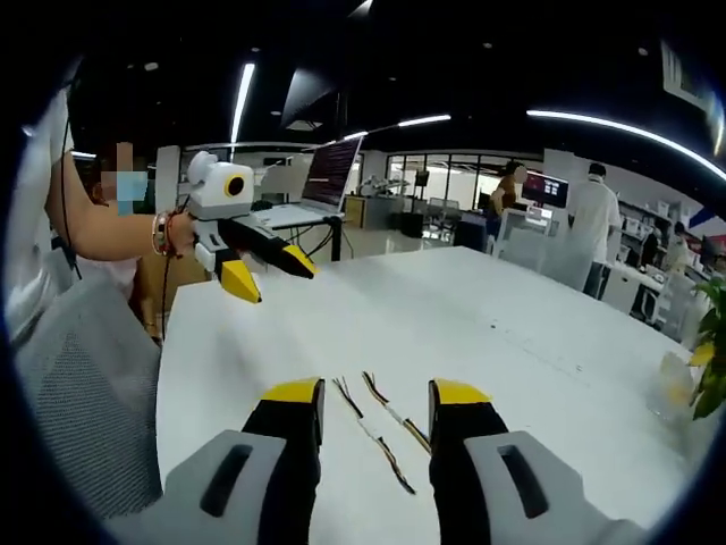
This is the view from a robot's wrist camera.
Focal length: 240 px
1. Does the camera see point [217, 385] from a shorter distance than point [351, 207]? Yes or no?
Yes
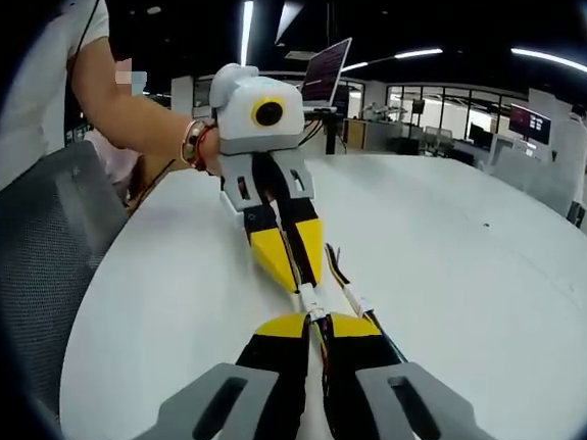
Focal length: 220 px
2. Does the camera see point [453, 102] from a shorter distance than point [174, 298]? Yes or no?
No
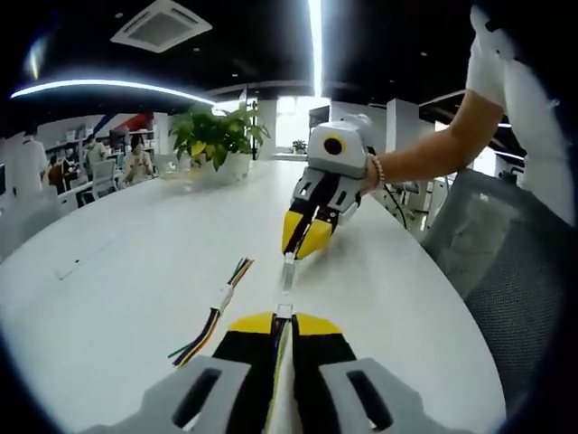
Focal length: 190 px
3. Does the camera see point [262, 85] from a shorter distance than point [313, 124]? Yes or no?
No
